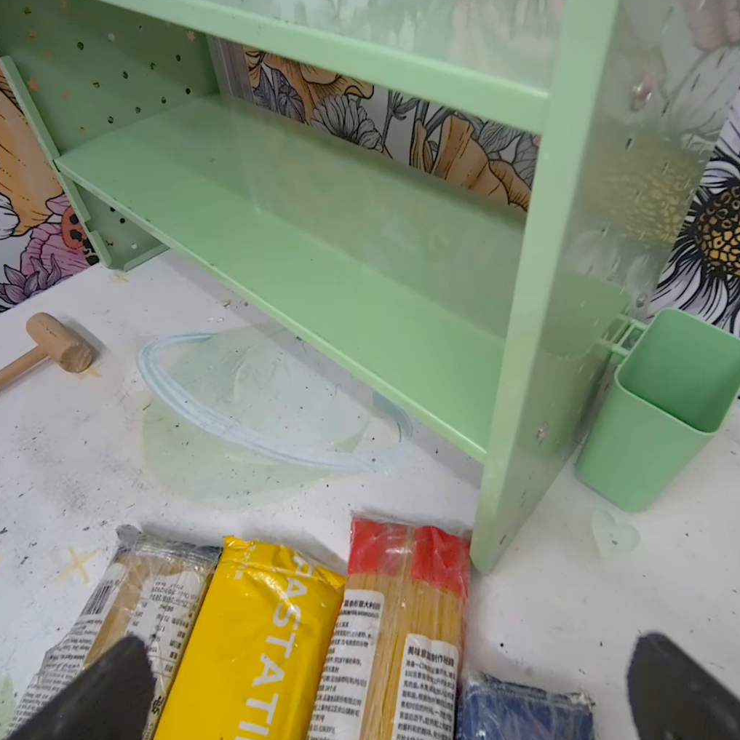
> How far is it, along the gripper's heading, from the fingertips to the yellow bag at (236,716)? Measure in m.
0.092 meters
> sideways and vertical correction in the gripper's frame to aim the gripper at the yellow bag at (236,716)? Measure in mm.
Left 77 millimeters, down 170 millimeters
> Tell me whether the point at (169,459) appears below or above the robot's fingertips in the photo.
Above
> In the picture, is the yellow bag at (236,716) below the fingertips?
Yes
